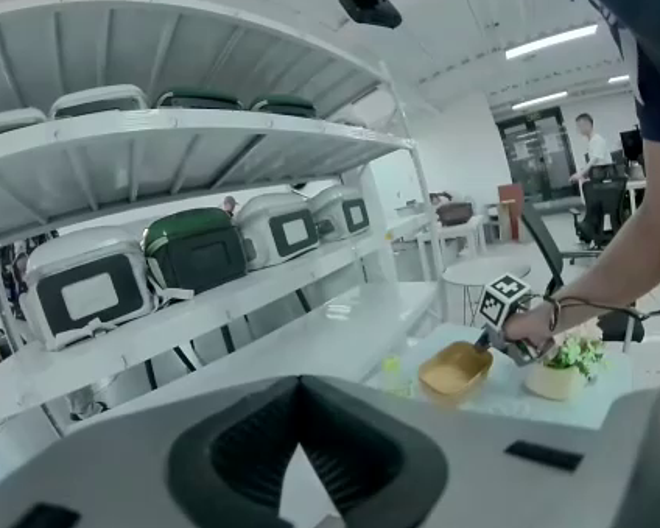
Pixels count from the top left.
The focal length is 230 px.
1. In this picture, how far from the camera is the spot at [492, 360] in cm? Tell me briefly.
It's 45.7 cm away.
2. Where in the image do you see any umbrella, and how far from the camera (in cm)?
I'd need a view that shows the umbrella, and this one doesn't.
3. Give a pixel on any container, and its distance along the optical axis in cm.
[455, 369], 50.9 cm
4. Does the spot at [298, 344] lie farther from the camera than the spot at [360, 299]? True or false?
false
